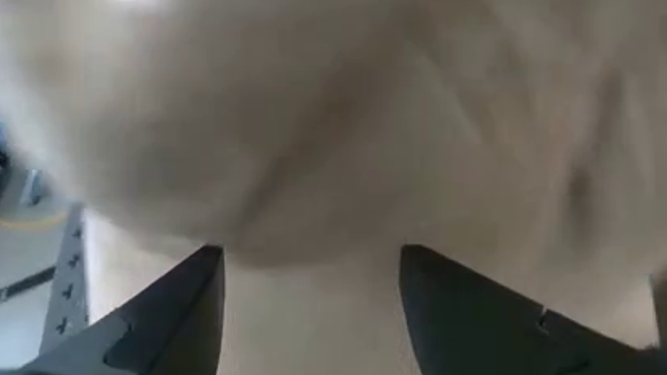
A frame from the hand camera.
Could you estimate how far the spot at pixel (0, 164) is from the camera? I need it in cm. About 266.0 centimeters
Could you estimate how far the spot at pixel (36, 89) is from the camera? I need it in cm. About 9.1 centimeters
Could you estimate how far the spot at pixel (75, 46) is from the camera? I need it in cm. About 9.0 centimeters
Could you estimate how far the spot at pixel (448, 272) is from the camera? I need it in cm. About 9.2 centimeters
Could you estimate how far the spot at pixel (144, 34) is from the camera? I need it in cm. About 9.1 centimeters
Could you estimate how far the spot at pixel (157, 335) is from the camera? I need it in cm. About 6.6 centimeters
